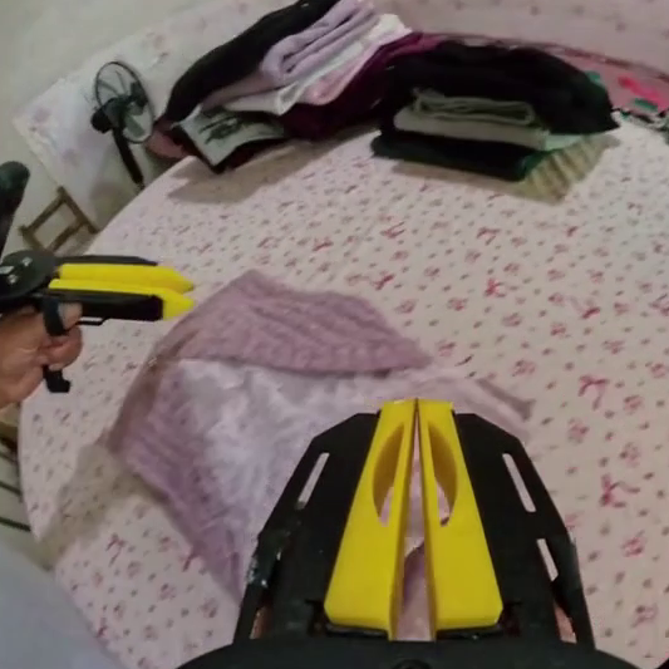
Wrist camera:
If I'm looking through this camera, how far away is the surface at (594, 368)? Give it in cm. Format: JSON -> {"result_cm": 22.4}
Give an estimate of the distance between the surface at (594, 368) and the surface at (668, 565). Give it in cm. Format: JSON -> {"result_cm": 16.0}
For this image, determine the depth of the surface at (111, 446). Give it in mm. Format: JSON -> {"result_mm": 323}
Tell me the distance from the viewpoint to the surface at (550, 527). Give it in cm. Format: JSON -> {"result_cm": 5.9}
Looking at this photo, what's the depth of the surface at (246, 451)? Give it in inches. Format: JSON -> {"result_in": 10.2}
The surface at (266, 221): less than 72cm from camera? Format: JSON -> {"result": true}
